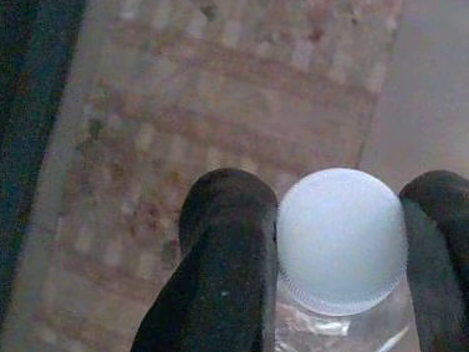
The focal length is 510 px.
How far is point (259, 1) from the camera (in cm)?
66.3
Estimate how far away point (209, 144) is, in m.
0.690
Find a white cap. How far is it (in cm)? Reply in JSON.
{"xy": [342, 243], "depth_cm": 9.4}
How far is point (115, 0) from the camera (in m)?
0.708
